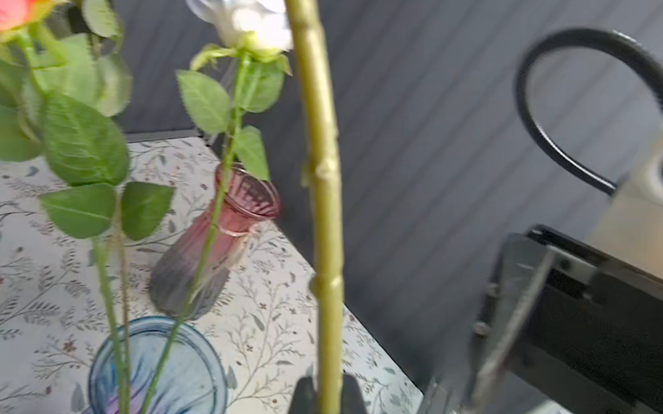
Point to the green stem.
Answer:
(311, 91)

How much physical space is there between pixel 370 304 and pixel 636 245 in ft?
2.529

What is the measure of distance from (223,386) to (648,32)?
0.741 m

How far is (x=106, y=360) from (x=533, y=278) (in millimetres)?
280

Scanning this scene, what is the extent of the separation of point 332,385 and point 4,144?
0.805 ft

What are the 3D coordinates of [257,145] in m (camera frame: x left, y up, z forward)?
(0.061, 0.049, 0.348)

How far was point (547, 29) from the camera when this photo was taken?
691 mm

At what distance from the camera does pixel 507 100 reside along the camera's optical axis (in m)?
0.741

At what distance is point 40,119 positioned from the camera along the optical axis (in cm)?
22.4

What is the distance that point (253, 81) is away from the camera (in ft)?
1.076

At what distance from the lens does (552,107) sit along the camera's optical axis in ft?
2.341

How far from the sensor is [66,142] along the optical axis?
0.230 metres

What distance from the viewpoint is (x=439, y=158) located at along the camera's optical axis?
815 mm

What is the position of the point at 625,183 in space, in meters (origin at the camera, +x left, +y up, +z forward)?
(-0.123, 0.010, 0.182)

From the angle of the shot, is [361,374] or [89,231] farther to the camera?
[361,374]

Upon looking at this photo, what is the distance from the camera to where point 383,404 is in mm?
773

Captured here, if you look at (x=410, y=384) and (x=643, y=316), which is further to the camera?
(x=410, y=384)

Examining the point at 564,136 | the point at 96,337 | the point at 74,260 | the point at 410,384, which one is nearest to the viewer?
the point at 96,337
